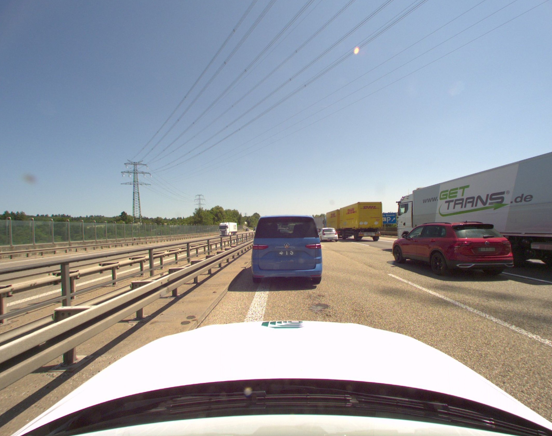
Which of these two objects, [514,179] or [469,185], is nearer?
[514,179]

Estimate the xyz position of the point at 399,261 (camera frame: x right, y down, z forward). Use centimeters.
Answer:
(506, 176, 1022)

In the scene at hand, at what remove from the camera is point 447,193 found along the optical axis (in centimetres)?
1203

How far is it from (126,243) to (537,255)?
4183 centimetres

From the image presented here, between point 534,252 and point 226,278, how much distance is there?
32.9 feet

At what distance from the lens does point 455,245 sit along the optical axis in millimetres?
7122

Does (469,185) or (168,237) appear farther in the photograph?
(168,237)

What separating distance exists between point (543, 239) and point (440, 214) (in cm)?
430

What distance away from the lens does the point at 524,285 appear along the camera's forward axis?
20.0 ft

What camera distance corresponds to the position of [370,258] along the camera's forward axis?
12.0 m

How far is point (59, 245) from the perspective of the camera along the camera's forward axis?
88.8ft

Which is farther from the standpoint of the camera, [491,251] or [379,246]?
[379,246]

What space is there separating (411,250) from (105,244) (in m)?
35.6

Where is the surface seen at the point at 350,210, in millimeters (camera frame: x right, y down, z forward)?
(8486, -786, 28554)

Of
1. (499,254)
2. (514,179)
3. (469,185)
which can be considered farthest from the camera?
(469,185)

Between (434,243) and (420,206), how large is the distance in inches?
287

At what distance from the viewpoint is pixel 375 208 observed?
26.0 metres

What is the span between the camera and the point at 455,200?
11395 mm

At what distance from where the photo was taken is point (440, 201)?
12538 millimetres

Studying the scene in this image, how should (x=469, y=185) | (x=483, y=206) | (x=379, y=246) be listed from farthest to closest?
(x=379, y=246) → (x=469, y=185) → (x=483, y=206)

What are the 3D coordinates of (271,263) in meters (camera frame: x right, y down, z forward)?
(-0.10, 1.14, 6.28)

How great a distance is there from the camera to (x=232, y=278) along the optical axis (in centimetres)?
721

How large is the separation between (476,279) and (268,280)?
5.78m
